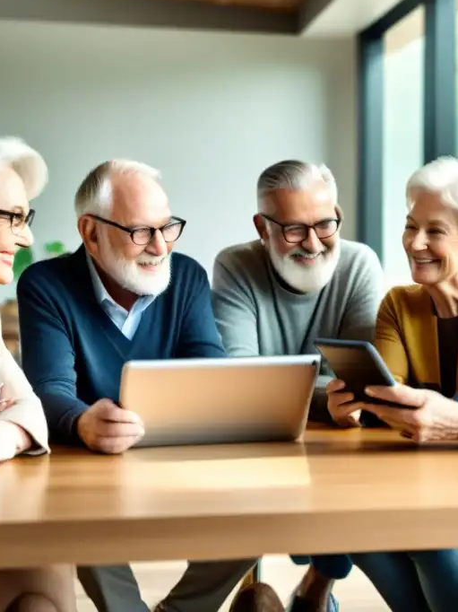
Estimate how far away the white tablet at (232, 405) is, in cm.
178.3
